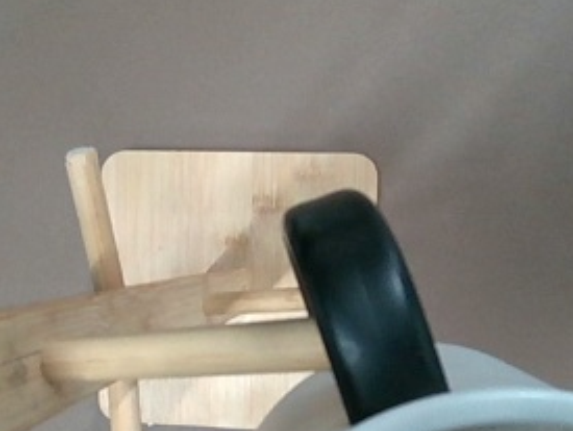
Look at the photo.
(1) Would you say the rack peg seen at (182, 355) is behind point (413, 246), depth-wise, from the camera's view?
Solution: No
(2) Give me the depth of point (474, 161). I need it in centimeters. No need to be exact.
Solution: 46 centimeters
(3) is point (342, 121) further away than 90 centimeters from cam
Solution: No
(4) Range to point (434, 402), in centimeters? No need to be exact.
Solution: 12 centimeters
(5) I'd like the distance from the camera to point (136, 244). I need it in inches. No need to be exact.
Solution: 18 inches
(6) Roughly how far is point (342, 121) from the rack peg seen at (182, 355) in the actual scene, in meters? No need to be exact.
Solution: 0.33 meters
